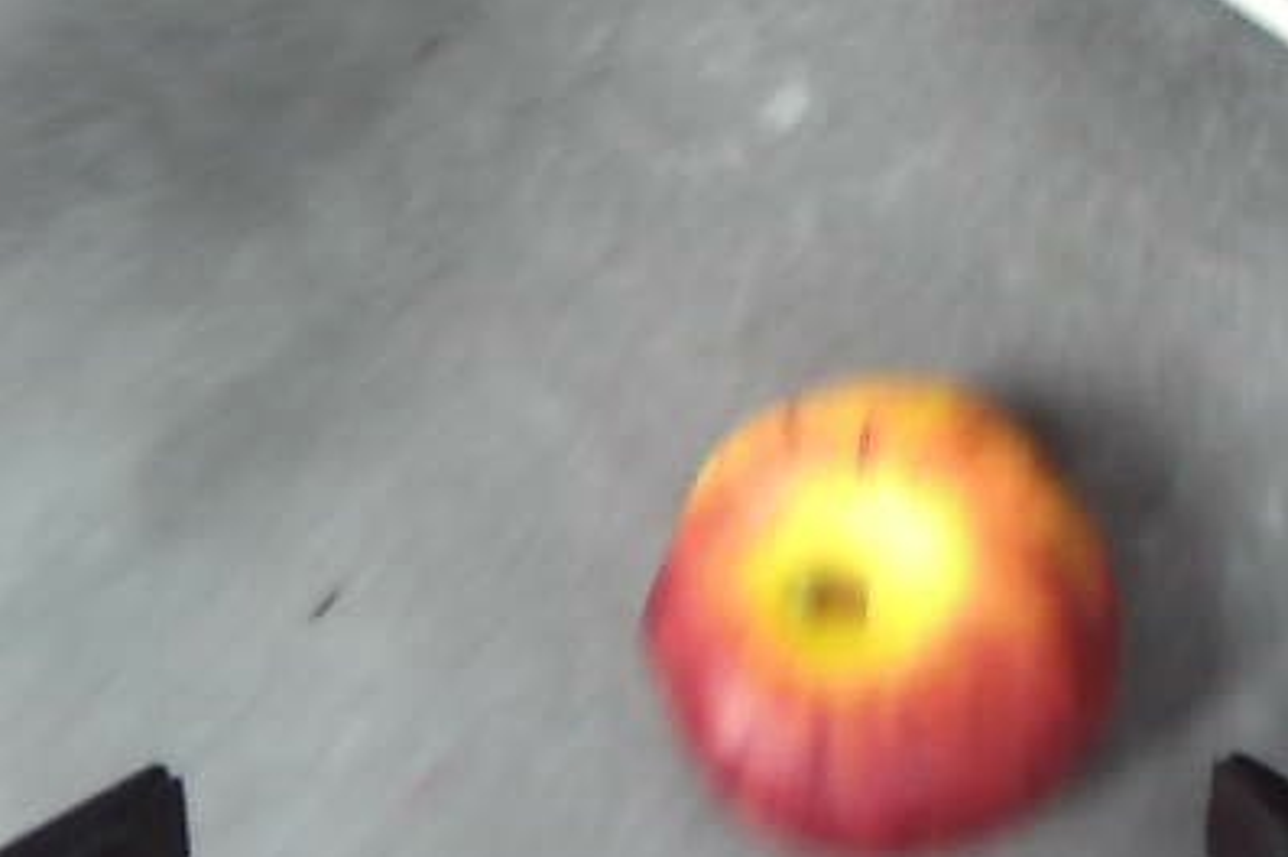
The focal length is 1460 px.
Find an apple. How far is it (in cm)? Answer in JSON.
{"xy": [884, 605], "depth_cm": 20.3}
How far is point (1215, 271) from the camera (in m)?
0.27
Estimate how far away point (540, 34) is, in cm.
31.7
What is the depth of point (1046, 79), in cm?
28.4
